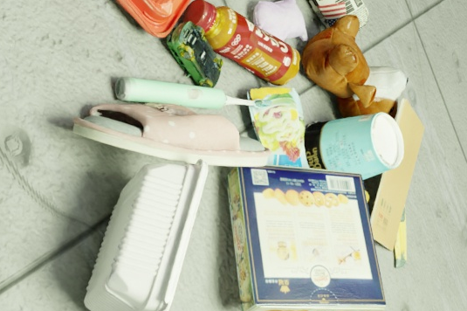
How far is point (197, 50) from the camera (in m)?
0.946
